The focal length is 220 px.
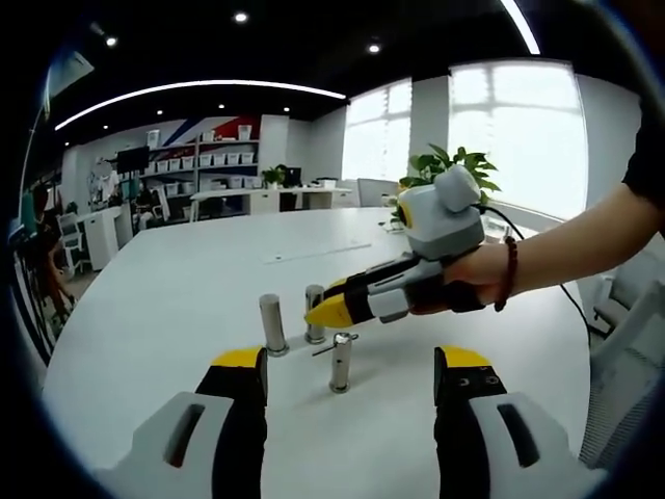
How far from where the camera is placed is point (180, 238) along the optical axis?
0.570m

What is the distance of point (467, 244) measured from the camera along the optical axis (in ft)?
0.563

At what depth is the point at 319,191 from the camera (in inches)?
142.88

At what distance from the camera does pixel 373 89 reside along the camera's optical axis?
3.405 metres

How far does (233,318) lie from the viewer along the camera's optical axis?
0.256 m

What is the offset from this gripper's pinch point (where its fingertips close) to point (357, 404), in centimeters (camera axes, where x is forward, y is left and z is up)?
(4.2, -0.7, -7.2)

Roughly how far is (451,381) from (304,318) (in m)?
0.160

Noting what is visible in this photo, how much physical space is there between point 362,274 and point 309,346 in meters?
0.100

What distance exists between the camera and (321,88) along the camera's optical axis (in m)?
3.441

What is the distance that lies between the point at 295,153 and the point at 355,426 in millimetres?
6159

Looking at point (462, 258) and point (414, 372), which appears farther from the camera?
point (414, 372)

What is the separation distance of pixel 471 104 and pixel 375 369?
3.091 meters

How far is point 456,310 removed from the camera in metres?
0.191

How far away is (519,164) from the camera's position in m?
1.704

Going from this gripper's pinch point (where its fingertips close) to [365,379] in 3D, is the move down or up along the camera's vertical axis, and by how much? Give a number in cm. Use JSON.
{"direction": "down", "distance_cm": 6.3}

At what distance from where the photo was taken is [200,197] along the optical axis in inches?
95.28

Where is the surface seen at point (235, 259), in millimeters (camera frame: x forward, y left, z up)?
(446, 246, -14)

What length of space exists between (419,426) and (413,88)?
3.777 metres

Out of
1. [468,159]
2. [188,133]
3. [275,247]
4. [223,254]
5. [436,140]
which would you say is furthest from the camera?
[188,133]

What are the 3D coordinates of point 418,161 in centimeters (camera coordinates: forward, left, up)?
(82.8, -30.0, 38.1)

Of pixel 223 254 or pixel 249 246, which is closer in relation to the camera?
pixel 223 254

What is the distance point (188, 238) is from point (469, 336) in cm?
76.6

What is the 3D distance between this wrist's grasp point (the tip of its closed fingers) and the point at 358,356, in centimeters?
11.5

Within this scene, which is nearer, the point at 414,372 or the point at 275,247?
the point at 414,372

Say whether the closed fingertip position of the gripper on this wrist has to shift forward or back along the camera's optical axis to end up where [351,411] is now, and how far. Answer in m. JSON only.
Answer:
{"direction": "forward", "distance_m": 0.035}

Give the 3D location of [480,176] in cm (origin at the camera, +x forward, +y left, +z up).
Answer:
(71.7, -53.2, 30.5)

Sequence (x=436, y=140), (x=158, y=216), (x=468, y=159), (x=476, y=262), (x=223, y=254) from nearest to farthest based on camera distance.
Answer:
(x=476, y=262) → (x=223, y=254) → (x=468, y=159) → (x=436, y=140) → (x=158, y=216)
